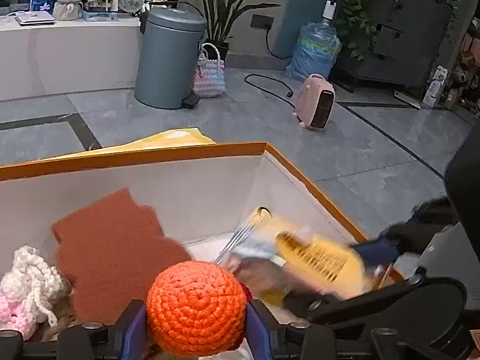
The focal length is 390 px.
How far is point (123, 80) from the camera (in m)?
1.62
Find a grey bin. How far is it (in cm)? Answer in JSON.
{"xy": [173, 33], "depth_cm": 137.2}
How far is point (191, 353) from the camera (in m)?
0.13
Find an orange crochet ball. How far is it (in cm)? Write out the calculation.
Location: (194, 300)
Opposite edges: (196, 261), (196, 356)
Apparent span = 356 - 261 = 95 px
Physical span: about 3.5 cm
Depth = focal length * physical span / apparent span = 390 * 3.5 / 95 = 14.4 cm
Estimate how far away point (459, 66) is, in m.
3.51
